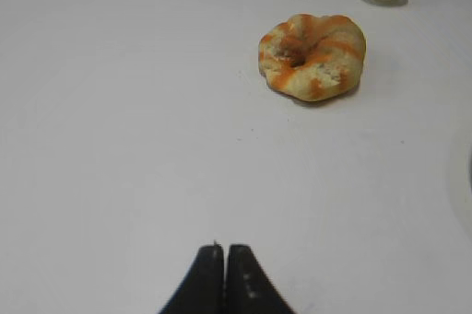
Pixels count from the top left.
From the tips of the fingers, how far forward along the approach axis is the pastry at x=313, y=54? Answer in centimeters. roughly 32 centimeters
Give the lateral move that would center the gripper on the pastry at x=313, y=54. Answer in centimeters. right 9 centimeters
